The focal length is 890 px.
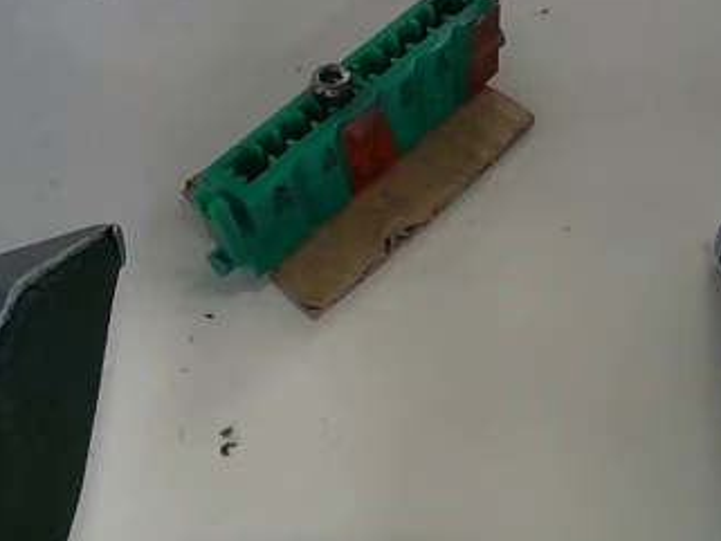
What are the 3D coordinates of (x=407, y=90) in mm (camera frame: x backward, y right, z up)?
(-110, 6, 23)

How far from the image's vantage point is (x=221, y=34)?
0.454 ft

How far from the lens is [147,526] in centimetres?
9.9

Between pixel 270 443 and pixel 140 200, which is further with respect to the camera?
pixel 140 200

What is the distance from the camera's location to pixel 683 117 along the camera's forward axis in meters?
0.120

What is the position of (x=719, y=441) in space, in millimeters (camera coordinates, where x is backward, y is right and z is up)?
(-96, 39, -18)

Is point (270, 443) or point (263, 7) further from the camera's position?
point (263, 7)

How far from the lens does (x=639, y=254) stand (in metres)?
0.109

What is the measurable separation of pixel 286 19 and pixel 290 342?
57 mm

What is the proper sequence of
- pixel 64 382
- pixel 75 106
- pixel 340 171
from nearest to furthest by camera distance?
1. pixel 64 382
2. pixel 340 171
3. pixel 75 106

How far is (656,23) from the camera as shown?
130 millimetres

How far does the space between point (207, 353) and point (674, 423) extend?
0.055 m

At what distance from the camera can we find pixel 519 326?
0.107 metres

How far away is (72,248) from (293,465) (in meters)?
0.034

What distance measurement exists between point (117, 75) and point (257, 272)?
1.88 inches

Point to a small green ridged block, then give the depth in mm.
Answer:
(356, 113), 105 mm

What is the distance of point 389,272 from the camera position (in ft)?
0.370

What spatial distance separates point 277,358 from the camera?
0.108 metres
